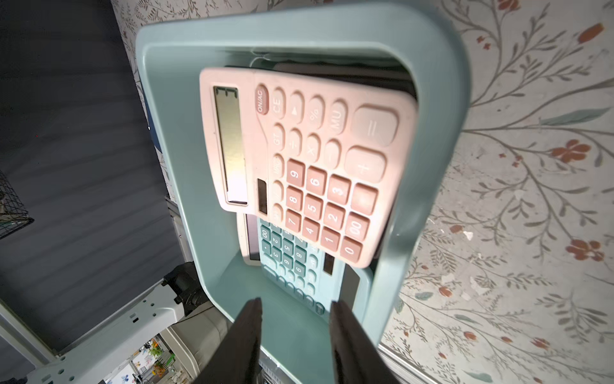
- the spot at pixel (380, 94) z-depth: 102 mm.
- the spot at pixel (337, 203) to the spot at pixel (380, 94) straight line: 67 mm.
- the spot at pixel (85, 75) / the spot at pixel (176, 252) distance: 542 mm.
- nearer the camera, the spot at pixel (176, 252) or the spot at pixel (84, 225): The spot at pixel (84, 225).
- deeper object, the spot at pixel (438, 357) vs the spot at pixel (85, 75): The spot at pixel (85, 75).
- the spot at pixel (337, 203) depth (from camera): 145 mm.
